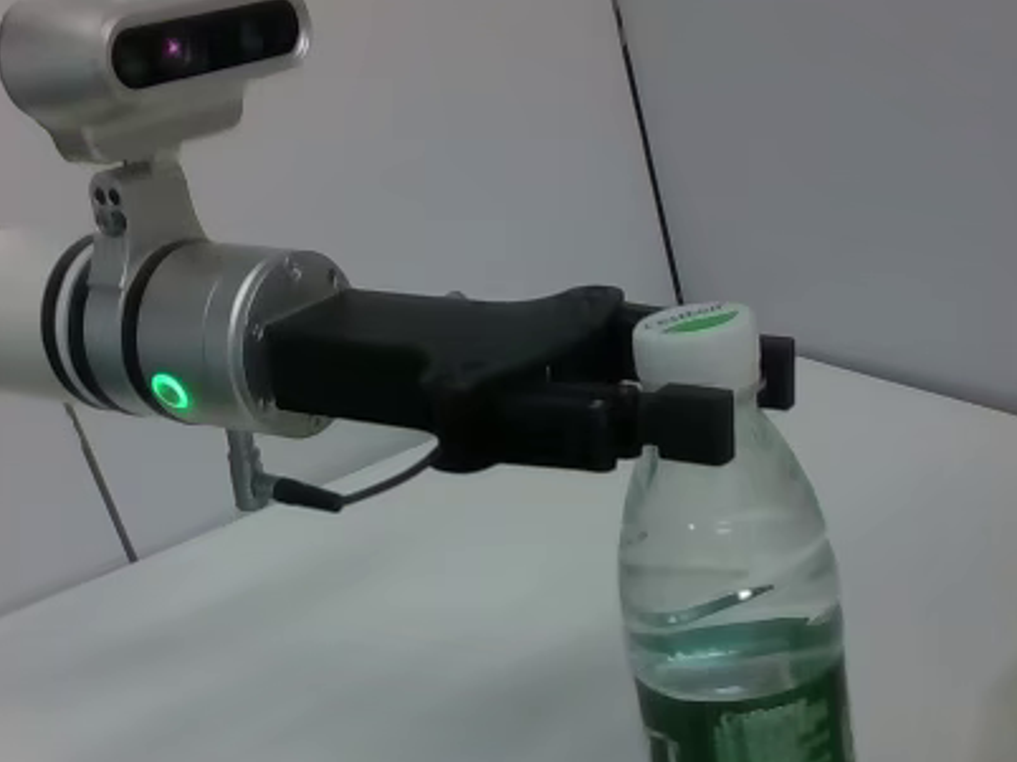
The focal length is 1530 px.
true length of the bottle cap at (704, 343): 0.031 m
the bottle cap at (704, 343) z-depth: 0.374 m
